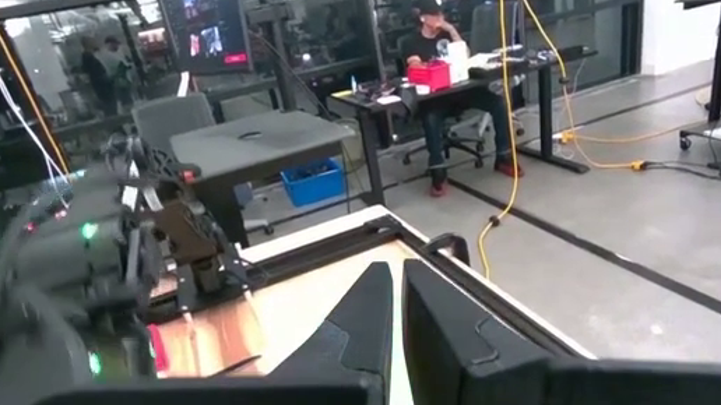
In this image, the depth of point (457, 87) is roughly 249 cm.
The camera is separated from point (600, 208) by 252 cm.
Measured from the camera, the farther of point (320, 34) and point (146, 120) is point (320, 34).
Looking through the camera, point (485, 91) is about 300 cm away.
distance from point (600, 208) to point (457, 87) is roughly 103 cm
From the lens, point (323, 62) is about 356 cm away.
